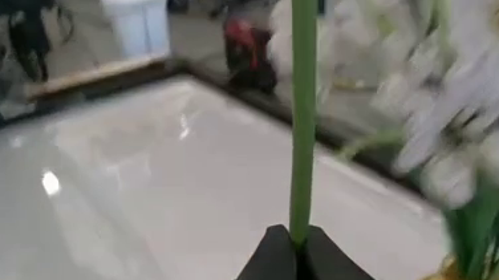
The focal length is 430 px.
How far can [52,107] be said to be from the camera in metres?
0.745

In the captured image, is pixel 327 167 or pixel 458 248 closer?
pixel 458 248

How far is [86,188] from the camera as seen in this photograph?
539 millimetres

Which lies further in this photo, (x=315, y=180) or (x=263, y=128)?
(x=263, y=128)

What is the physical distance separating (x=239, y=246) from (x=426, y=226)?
0.629ft

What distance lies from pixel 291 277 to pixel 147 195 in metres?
0.463

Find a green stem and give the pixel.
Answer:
[302, 91]

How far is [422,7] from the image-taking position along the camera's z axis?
0.592 feet

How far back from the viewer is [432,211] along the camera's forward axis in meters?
0.448

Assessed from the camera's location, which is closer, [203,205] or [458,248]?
[458,248]

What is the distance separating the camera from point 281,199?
49.2 cm

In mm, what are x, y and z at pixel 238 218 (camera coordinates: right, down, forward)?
(-12, 86, 464)

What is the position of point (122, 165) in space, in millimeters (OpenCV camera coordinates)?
(-173, 35, 585)

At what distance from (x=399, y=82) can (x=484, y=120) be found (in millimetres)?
39

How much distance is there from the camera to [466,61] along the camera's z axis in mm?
171

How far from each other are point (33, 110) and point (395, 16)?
685 mm

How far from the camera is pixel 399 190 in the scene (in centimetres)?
48.8

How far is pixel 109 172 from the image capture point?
0.569 meters
